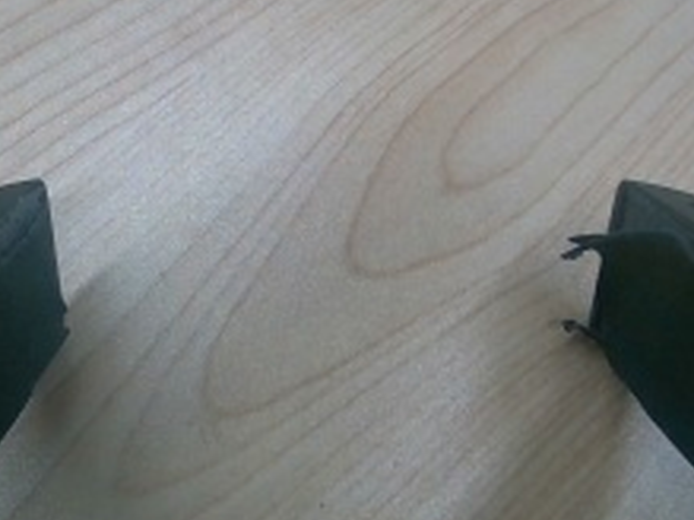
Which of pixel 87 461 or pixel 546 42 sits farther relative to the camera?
pixel 546 42

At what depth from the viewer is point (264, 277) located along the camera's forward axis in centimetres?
10.5

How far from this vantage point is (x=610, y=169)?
0.389ft

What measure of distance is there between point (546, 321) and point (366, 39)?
5.8cm

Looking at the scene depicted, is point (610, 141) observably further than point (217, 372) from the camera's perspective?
Yes

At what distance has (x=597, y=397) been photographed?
103mm

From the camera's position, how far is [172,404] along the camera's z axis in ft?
0.314

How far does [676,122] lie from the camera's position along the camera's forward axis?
12.4cm

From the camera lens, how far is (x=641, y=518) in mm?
97

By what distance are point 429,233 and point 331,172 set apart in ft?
0.061

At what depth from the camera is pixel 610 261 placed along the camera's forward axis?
9.0cm

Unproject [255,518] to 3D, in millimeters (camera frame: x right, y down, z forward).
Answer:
(-12, 34, 92)

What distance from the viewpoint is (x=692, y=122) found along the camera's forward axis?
0.124 meters

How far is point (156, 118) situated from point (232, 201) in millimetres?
20

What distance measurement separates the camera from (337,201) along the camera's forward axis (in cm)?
11.1

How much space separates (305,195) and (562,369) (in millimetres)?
47

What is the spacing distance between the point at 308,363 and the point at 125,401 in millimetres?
27

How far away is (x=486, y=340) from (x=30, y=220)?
0.066 metres

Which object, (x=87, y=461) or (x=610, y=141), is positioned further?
(x=610, y=141)

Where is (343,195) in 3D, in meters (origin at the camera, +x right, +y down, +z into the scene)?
(-0.001, -0.011, 0.111)

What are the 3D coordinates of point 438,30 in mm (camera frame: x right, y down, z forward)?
(16, -42, 126)
